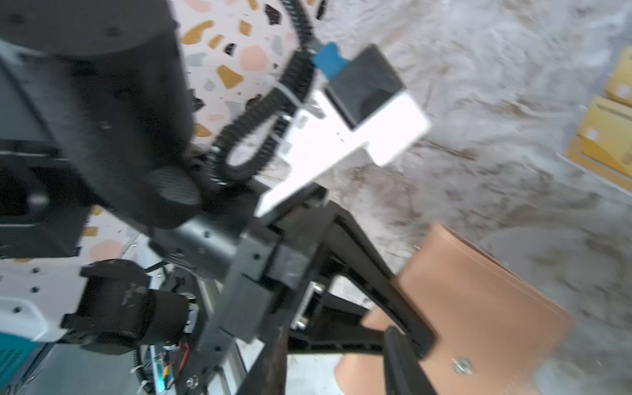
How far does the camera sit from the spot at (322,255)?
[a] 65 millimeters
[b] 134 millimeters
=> b
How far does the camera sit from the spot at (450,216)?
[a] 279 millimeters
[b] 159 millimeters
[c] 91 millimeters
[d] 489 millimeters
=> a
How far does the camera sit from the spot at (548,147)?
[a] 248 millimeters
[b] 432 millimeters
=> a
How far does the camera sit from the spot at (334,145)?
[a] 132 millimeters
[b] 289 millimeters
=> a
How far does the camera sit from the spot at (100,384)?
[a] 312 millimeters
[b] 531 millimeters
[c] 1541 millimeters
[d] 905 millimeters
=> b
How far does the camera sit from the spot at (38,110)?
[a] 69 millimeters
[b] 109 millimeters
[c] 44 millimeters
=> b
